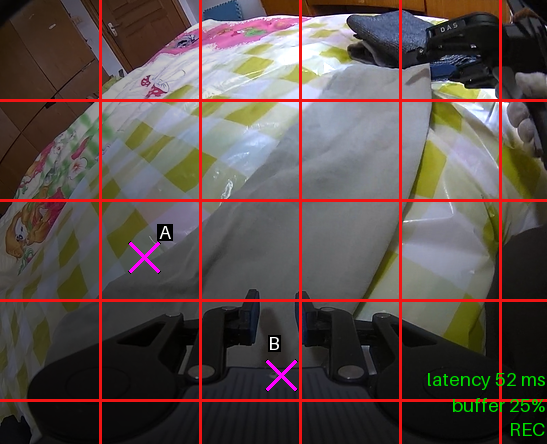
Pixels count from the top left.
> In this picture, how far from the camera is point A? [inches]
9.3 inches
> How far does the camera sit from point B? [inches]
2.4 inches
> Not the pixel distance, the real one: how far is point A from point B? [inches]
8.8 inches
